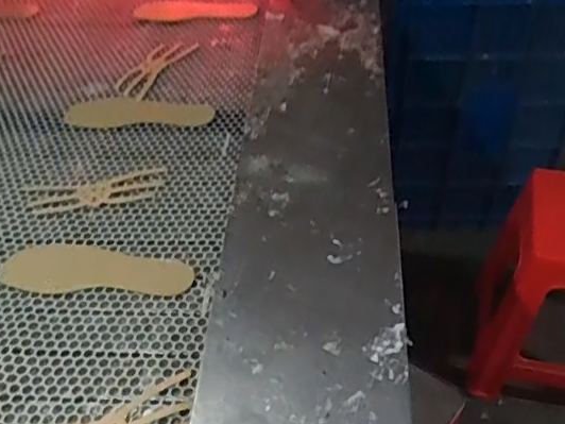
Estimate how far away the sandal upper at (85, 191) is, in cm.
100.0
